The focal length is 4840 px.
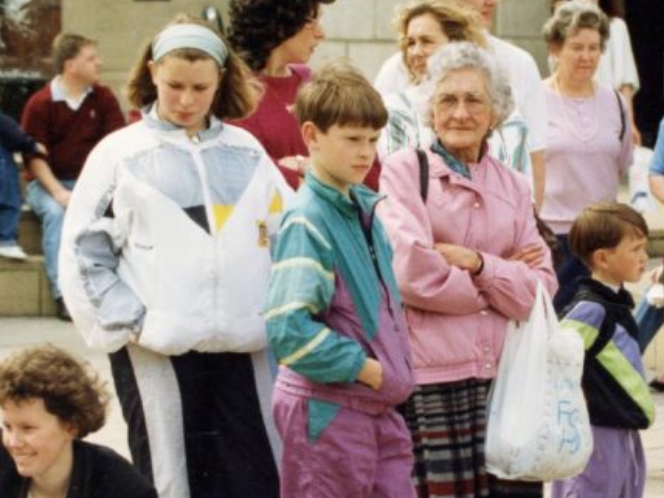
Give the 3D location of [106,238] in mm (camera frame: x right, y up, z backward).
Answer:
(-650, 31, -13977)

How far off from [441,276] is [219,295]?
0.65 meters

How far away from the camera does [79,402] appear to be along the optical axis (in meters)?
12.9

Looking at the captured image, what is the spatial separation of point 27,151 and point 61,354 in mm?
21628

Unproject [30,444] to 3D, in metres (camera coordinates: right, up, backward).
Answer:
(-0.80, -0.52, -12.83)

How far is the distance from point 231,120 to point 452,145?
993 millimetres

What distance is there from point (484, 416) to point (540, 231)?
4.92ft

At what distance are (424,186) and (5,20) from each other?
4101cm

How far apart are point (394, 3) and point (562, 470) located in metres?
28.0

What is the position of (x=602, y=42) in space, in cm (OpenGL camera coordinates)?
(114, 87, -2042)

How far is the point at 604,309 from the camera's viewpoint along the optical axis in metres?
15.4

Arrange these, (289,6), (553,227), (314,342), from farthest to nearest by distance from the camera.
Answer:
(553,227)
(289,6)
(314,342)

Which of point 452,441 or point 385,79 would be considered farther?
point 385,79

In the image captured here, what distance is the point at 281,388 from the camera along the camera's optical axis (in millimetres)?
12976

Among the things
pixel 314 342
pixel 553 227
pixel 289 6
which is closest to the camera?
pixel 314 342

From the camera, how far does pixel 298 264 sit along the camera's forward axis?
41.8 ft

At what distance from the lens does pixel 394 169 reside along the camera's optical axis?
13.9 meters

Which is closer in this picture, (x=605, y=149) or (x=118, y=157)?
(x=118, y=157)

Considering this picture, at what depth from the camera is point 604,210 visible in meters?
15.3

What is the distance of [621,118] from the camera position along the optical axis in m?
21.0

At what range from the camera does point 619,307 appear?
15415 millimetres

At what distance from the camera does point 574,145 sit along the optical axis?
808 inches

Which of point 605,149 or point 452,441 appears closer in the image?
point 452,441
